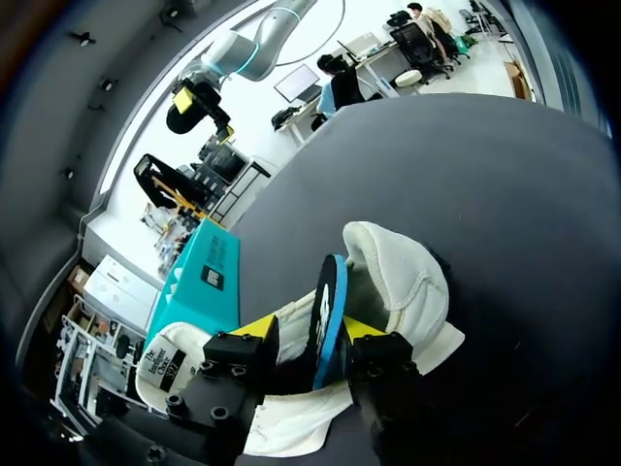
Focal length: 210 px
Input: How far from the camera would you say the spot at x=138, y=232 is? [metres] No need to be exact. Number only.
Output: 2.6
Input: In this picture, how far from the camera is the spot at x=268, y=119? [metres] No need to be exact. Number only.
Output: 2.5
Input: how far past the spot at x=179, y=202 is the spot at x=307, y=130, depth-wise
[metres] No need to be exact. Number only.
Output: 0.6
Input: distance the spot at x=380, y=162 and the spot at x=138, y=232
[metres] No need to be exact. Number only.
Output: 3.9
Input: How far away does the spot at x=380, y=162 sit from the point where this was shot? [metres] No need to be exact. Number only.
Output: 0.3
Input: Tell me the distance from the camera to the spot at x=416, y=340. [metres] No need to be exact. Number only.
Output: 0.1
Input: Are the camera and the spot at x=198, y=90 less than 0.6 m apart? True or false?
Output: True.
